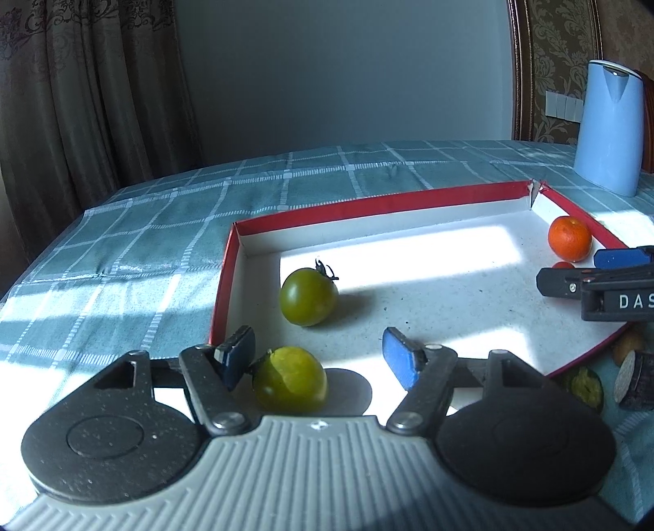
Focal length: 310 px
depth of the point at x=351, y=71
Use millimeters. Answer: 911
Next, the distance between the point at x=136, y=275 and the point at x=372, y=295. Use millimeters. Answer: 218
distance camera the point at x=299, y=369
Use millimeters. Answer: 120
